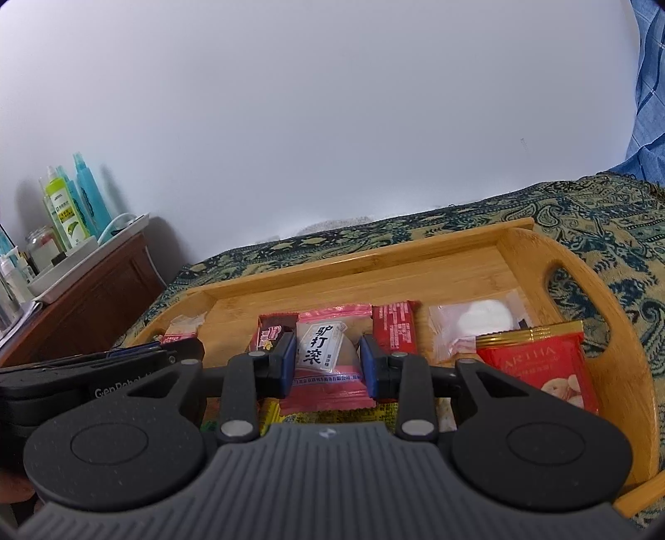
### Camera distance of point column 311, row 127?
44.5 centimeters

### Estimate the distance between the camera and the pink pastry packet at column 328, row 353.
13.4 centimeters

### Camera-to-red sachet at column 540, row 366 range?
10.4 centimeters

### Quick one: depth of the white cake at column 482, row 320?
16.2 centimeters

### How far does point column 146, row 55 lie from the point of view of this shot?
39.6 centimeters

